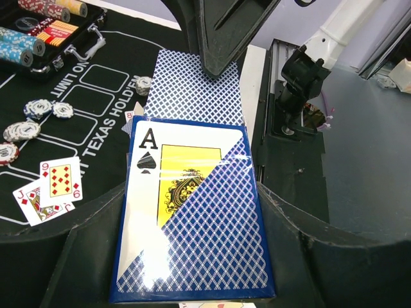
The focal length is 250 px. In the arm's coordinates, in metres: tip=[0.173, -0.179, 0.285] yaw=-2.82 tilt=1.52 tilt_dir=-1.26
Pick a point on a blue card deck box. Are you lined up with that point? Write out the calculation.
Blue card deck box: at (192, 212)
Going straight down, the gripper lands at: (195, 185)
Gap right in the picture ≈ -0.005 m
Gap up in the picture ≈ -0.034 m
Picture right, in the arm's axes = (cos(yaw), sin(yaw)) = (cos(-2.82), sin(-2.82)) = (-0.949, -0.316)
Picture up, in the arm's axes = (-sin(yaw), cos(yaw)) = (0.316, -0.949)
Move = gap right × picture right + gap up × picture up = -0.005 × (-0.949, -0.316) + (-0.034) × (0.316, -0.949) = (-0.006, 0.034) m
Target = tip + move = (0.173, -0.179) + (-0.006, 0.034) = (0.167, -0.145) m
Distance to move = √((-0.006)² + 0.034²) = 0.035 m
Lined up (within 0.02 m)? 0.035 ≥ 0.02, so no
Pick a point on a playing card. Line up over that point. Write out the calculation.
Playing card: at (192, 89)
Going straight down, the gripper lands at: (195, 185)
Gap right in the picture ≈ -0.006 m
Gap up in the picture ≈ 0.064 m
Picture right, in the arm's axes = (cos(yaw), sin(yaw)) = (cos(-2.82), sin(-2.82)) = (-0.949, -0.316)
Picture up, in the arm's axes = (-sin(yaw), cos(yaw)) = (0.316, -0.949)
Move = gap right × picture right + gap up × picture up = -0.006 × (-0.949, -0.316) + 0.064 × (0.316, -0.949) = (0.026, -0.059) m
Target = tip + move = (0.173, -0.179) + (0.026, -0.059) = (0.199, -0.238) m
Distance to move = √(0.026² + (-0.059)²) = 0.064 m
Lined up to begin with (within 0.02 m)? 0.064 ≥ 0.02, so no
